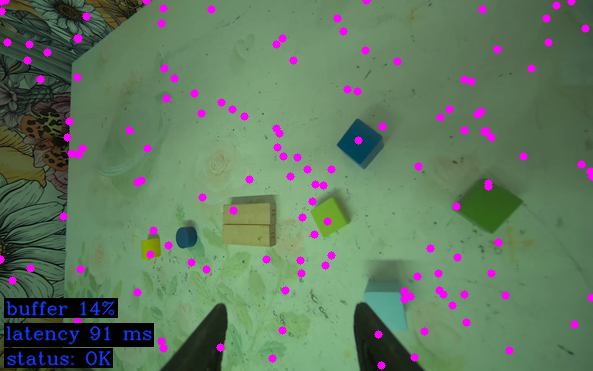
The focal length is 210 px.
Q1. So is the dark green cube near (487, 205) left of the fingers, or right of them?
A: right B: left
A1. A

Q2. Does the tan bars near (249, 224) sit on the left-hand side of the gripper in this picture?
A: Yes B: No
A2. A

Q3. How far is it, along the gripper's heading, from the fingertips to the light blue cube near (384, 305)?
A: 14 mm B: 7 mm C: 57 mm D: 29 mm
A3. C

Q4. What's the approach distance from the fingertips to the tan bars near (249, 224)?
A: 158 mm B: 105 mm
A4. A

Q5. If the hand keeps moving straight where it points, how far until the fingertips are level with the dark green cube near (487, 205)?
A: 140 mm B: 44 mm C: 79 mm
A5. C

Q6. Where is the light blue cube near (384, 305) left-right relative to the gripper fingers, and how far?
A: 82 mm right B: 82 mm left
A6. A

